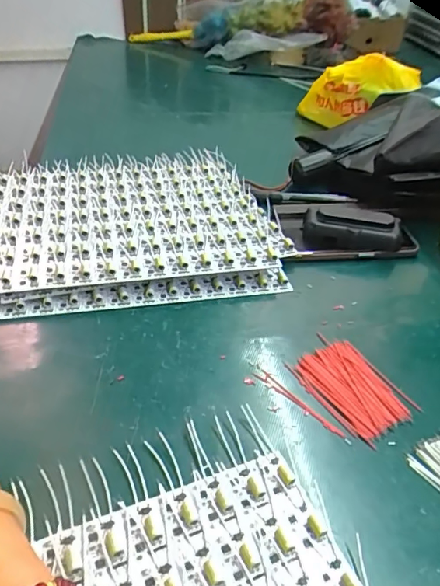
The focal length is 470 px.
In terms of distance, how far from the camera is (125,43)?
1.170 metres

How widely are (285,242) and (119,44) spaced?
922 mm

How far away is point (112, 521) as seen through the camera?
276mm

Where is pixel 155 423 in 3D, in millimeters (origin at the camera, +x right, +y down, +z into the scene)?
(-46, 93, 333)

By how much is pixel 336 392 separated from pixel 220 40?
0.975 metres

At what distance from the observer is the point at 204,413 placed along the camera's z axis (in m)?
0.343

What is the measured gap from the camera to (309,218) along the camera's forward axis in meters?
0.526

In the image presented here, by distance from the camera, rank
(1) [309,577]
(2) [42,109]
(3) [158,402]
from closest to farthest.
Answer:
(1) [309,577]
(3) [158,402]
(2) [42,109]

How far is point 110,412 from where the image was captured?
1.101 feet

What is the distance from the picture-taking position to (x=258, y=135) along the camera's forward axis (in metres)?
0.918

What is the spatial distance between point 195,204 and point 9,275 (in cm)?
21.7

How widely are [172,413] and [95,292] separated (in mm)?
147

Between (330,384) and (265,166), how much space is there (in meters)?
0.708

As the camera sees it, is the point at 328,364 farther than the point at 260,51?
No

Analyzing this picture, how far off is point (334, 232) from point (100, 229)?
24.8cm

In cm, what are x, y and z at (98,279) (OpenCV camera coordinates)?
(-11.1, -1.2, 42.8)

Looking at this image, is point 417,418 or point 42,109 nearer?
point 417,418

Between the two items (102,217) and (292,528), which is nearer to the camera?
(292,528)

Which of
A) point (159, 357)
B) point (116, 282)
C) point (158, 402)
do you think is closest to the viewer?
point (158, 402)

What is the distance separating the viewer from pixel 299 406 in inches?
13.84

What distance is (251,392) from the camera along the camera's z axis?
0.361 metres

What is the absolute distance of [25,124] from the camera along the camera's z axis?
46.53 inches

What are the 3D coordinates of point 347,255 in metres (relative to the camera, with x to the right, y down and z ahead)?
(0.136, -0.040, 0.503)
